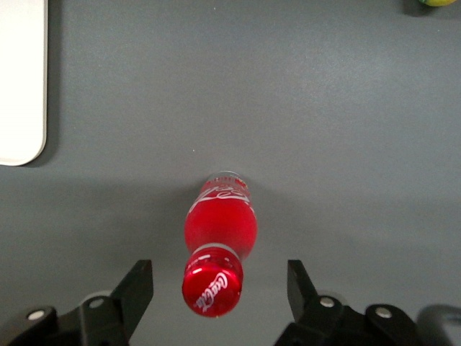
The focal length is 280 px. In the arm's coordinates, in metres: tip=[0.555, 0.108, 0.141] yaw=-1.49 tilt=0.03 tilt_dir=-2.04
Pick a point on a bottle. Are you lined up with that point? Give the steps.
Bottle: pixel (220, 224)
Where the gripper would land: (216, 268)
Offset right in the picture ≈ 0.003 m
Offset up in the picture ≈ 0.021 m
Picture right, in the arm's axes = (cos(yaw), sin(yaw)) = (cos(-1.49), sin(-1.49)) = (0.081, -0.997)
Picture up, in the arm's axes = (-sin(yaw), cos(yaw)) = (0.997, 0.081)
Move = offset right × picture right + offset up × picture up = 0.003 × (0.081, -0.997) + 0.021 × (0.997, 0.081) = (0.021, -0.001) m
New position = tip + move = (0.555, 0.108) + (0.021, -0.001) = (0.576, 0.107) m
Length of the move = √(0.021² + (-0.001)²) = 0.021 m
Lined up (within 0.02 m)? 0.021 ≥ 0.02, so no
